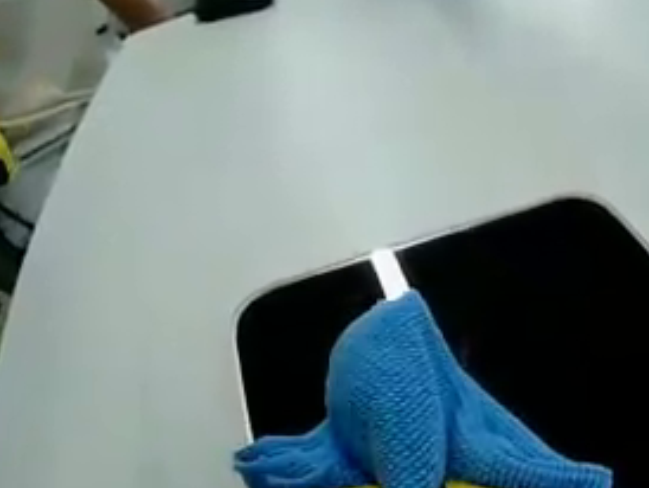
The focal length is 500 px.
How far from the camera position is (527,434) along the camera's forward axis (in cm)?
11.3

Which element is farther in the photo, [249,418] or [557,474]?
[249,418]

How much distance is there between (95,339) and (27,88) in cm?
80.7

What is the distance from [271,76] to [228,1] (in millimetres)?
224

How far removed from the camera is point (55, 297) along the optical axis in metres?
0.226

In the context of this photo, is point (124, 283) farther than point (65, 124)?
No

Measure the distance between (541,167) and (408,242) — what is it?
82 mm

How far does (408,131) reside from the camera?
0.857 feet

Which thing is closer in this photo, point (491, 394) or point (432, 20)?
point (491, 394)

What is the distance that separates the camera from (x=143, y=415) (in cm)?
16.6

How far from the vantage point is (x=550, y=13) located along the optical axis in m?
0.374

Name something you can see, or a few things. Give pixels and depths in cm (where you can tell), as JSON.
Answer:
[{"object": "dark rectangular mirror", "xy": [595, 420]}, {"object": "blue cleaning cloth", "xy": [418, 411], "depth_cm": 11.5}, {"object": "white table", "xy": [548, 91], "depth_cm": 27.0}]

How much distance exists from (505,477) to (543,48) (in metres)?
0.314

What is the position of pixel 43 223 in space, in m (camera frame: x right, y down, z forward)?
(-0.178, -0.014, 0.281)

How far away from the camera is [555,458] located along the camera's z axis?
0.342 ft

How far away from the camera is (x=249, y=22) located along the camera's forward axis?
0.482 meters

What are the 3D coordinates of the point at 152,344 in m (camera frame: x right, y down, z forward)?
(-0.069, 0.039, 0.190)

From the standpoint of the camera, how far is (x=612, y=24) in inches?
13.51
